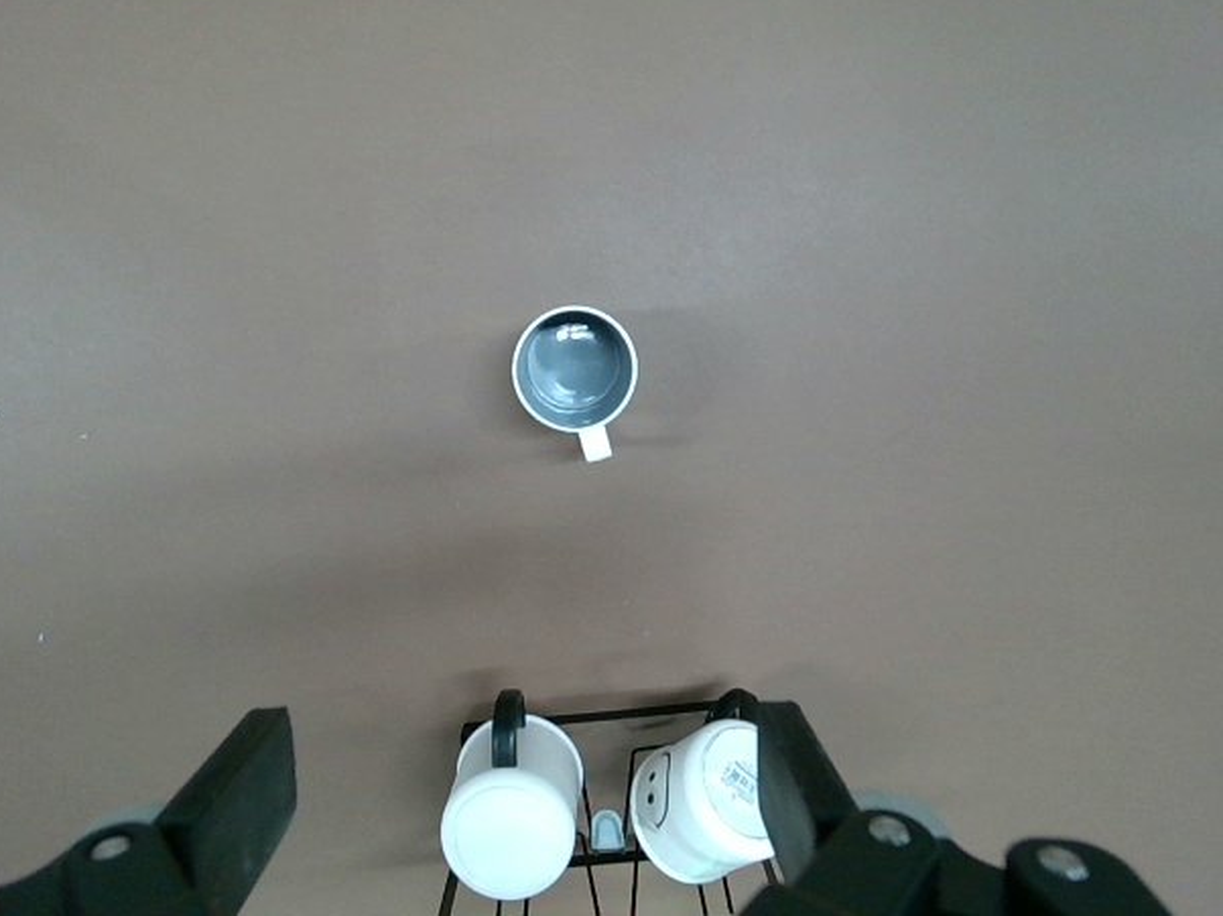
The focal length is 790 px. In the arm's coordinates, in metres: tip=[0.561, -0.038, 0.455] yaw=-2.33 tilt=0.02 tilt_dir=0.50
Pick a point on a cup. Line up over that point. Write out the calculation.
Cup: pixel (512, 805)
Where the gripper would land: (571, 444)
Offset right in the image ~ -0.038 m
Offset up in the image ~ -0.218 m
Image right, in the arm's axes = (cos(yaw), sin(yaw)) = (cos(-2.33), sin(-2.33)) = (-0.688, -0.725)
Image up, in the arm's axes = (-sin(yaw), cos(yaw)) = (0.725, -0.688)
Move = offset right * image right + offset up * image up = -0.038 * (-0.688, -0.725) + (-0.218) * (0.725, -0.688) = (-0.132, 0.178) m
New position = tip + move = (0.561, -0.038) + (-0.132, 0.178) = (0.429, 0.140) m
Distance to move = sqrt((-0.132)**2 + 0.178**2) = 0.222 m
Already lined up (within 0.02 m)? 0.222 >= 0.02, so no
